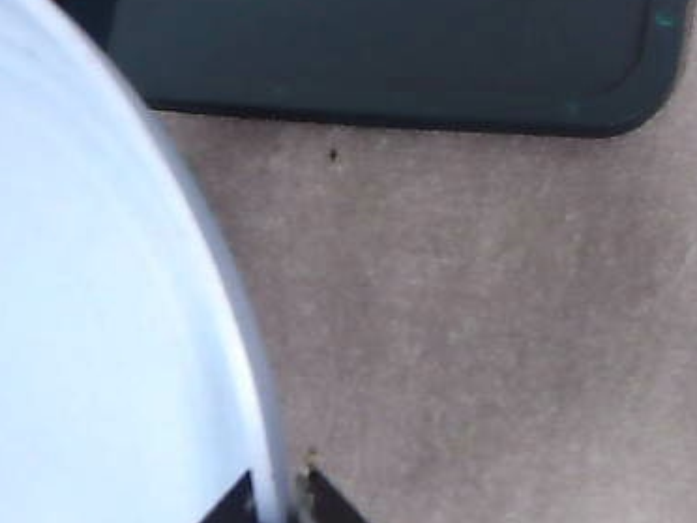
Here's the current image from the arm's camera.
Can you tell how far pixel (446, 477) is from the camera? 28.7 cm
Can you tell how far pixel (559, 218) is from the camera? 30.2 cm
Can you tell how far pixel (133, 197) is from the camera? 14.1 cm
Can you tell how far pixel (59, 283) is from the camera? 15.6 cm
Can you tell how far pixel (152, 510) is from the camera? 15.4 cm
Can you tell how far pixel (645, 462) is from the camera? 27.4 cm
